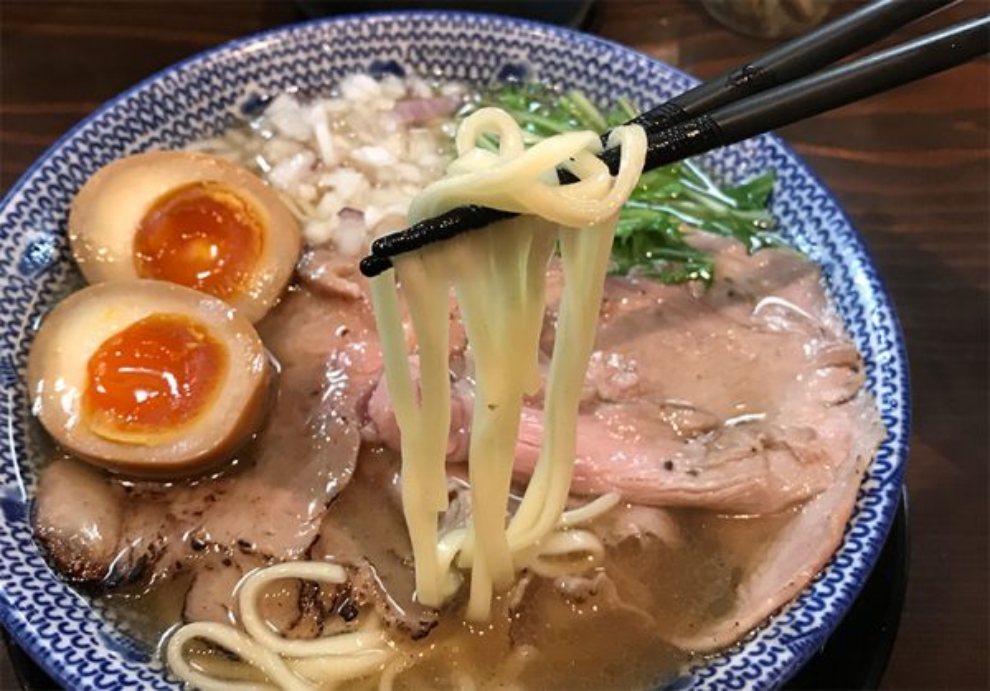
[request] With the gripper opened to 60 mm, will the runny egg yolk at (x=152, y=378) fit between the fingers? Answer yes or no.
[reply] Yes
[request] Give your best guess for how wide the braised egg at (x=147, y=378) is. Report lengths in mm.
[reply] Probably around 41 mm.
